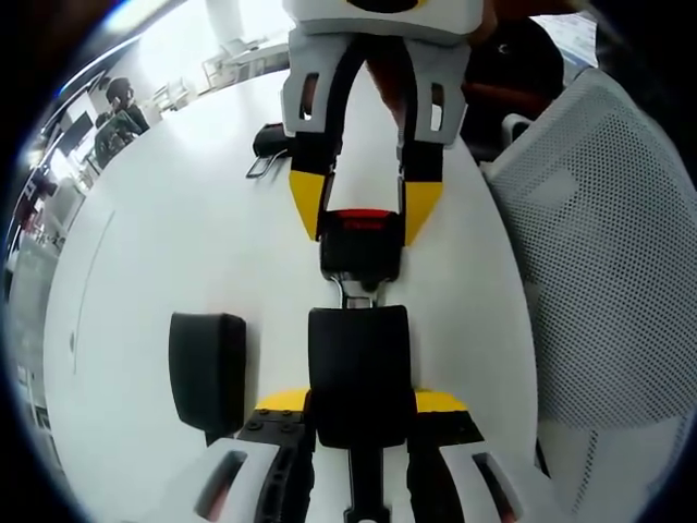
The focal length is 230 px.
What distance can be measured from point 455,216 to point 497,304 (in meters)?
0.07

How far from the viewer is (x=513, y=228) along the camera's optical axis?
0.570 feet

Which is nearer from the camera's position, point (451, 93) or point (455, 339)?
point (451, 93)

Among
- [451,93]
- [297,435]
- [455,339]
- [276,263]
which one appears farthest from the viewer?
[276,263]

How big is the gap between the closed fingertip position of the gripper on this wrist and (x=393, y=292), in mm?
60

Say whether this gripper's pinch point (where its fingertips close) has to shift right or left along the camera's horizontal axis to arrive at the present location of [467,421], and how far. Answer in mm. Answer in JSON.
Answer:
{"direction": "right", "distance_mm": 36}

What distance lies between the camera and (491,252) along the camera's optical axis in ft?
0.50

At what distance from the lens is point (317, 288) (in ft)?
0.48

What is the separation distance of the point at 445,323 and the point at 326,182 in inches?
4.31

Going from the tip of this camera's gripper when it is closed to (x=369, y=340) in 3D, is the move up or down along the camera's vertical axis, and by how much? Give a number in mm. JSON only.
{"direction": "up", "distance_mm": 30}

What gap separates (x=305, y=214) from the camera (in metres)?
0.13

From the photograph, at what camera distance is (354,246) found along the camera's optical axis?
0.13 meters

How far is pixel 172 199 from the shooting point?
19.1cm

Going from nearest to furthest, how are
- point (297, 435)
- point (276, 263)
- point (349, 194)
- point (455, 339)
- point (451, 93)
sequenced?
point (297, 435), point (451, 93), point (455, 339), point (276, 263), point (349, 194)

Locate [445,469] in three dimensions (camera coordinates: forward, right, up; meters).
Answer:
(0.044, 0.024, -0.052)

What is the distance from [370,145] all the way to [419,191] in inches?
4.70

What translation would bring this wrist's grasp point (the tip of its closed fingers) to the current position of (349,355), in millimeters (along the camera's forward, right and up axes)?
(-13, -9, 23)

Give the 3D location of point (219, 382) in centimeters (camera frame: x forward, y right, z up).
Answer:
(10.0, -7.7, -5.7)

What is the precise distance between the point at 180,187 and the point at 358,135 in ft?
0.71

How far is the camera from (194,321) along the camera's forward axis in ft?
0.36

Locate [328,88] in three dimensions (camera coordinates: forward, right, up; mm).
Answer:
(87, -16, 96)

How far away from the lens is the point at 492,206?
170 millimetres

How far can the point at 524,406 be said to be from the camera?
0.356ft

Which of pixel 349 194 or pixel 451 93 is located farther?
pixel 349 194

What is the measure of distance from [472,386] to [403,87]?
0.18 metres

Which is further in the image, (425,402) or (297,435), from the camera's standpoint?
(425,402)

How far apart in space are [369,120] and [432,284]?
0.679 ft
